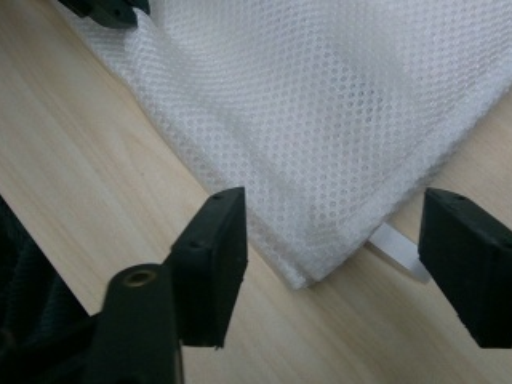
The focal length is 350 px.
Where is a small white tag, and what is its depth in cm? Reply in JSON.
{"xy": [400, 248], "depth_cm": 14.9}
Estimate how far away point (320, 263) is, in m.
0.150
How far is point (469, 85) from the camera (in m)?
0.154
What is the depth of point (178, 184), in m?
0.165
